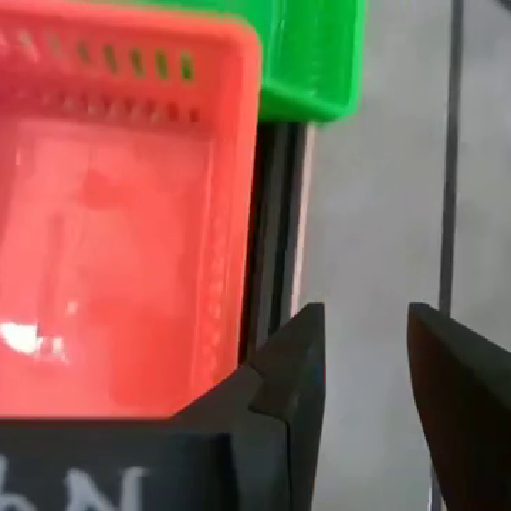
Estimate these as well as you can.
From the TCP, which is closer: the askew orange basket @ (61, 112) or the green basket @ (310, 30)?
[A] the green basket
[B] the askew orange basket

[B]

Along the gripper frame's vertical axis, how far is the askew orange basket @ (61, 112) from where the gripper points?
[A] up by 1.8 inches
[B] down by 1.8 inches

[A]

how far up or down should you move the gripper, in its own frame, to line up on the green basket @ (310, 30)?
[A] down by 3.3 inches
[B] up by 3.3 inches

[B]

